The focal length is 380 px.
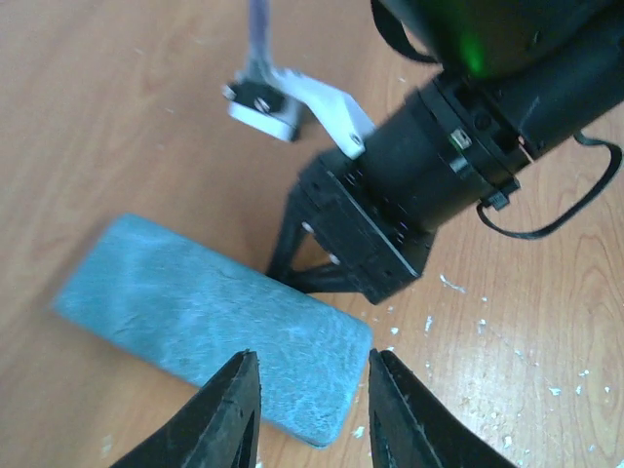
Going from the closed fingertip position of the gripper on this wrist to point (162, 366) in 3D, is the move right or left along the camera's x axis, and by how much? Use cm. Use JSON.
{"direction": "left", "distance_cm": 7.7}

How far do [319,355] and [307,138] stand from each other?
172 mm

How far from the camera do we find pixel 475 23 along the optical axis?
4.03 inches

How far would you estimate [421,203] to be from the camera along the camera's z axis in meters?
0.162

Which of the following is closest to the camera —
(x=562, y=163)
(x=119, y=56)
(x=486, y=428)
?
(x=486, y=428)

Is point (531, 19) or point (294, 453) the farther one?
point (294, 453)

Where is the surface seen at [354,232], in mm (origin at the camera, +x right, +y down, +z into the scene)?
(18, -1, 153)

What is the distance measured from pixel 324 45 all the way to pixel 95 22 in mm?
198

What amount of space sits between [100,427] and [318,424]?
11.6 centimetres

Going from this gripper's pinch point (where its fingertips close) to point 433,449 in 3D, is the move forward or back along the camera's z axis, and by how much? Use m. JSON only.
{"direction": "back", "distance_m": 0.041}

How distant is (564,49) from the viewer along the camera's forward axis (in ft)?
0.399

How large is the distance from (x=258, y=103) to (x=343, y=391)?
15.0 cm

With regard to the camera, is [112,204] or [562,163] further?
[562,163]

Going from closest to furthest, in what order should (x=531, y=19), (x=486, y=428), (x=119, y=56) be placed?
(x=531, y=19), (x=486, y=428), (x=119, y=56)

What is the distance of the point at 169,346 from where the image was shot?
19.8cm

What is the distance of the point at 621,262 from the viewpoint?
0.973ft

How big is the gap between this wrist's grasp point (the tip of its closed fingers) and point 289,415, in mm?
109

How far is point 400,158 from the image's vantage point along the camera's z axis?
0.522ft

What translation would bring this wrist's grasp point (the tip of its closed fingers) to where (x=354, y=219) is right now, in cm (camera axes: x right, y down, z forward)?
(1.7, -4.1, 5.6)

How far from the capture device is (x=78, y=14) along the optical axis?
1.053ft

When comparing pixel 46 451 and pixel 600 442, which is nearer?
pixel 46 451

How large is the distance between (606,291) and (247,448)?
308 millimetres

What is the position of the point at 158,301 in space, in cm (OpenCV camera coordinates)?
(-8.1, 3.6, 20.6)

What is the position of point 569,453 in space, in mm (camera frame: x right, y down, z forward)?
(159, 133, 229)

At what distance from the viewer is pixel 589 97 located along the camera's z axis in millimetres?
127

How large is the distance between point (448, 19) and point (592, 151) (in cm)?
32.9

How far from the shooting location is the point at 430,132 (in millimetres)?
151
